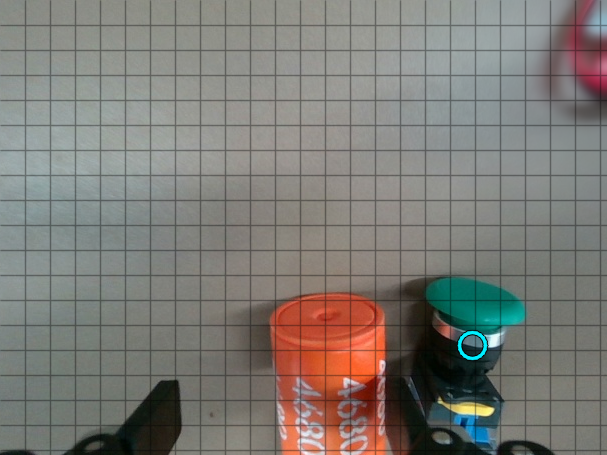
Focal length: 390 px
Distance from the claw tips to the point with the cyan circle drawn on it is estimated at 7.9 cm.
